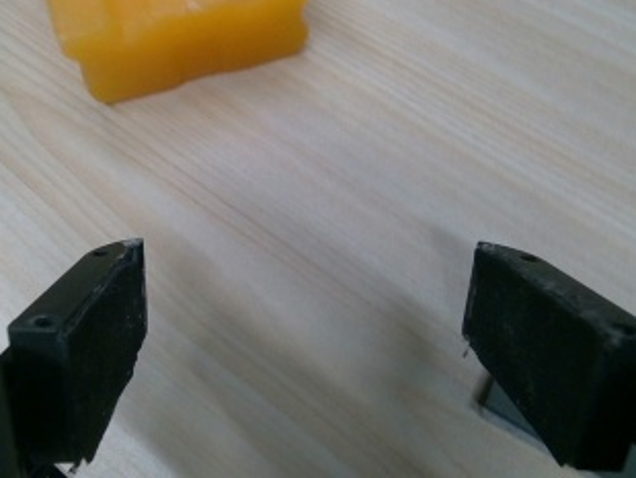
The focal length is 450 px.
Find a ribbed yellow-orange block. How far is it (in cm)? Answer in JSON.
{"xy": [152, 35], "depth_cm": 11.8}
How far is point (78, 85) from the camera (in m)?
0.144
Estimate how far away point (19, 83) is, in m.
0.145
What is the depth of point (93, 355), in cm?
7.0
